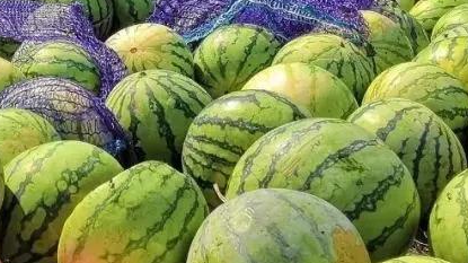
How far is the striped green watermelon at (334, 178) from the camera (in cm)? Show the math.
Edge pixels: (243, 153), (417, 227)
Real size ≈ 35.8 cm
Size in the image = √((417 − 243)² + (227 − 153)²) = 189 px
Focal length ≈ 1030 px
Depth = focal length × real size ÷ size in the image = 1030 × 35.8 ÷ 189 = 195.1 cm
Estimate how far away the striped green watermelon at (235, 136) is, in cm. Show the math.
Edge pixels: (284, 96), (198, 184)
Real size ≈ 26.8 cm
Size in the image = √((284 − 198)² + (184 − 96)²) = 123 px
Depth = focal length × real size ÷ size in the image = 1030 × 26.8 ÷ 123 = 224.4 cm
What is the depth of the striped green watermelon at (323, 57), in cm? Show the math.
Edge pixels: (287, 42), (373, 79)
Real size ≈ 25.4 cm
Size in the image = √((373 − 287)² + (79 − 42)²) = 94 px
Depth = focal length × real size ÷ size in the image = 1030 × 25.4 ÷ 94 = 278.3 cm
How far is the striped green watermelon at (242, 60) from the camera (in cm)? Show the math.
Edge pixels: (199, 82), (265, 29)
Real size ≈ 24.2 cm
Size in the image = √((265 − 199)² + (82 − 29)²) = 85 px
Depth = focal length × real size ÷ size in the image = 1030 × 24.2 ÷ 85 = 293.2 cm
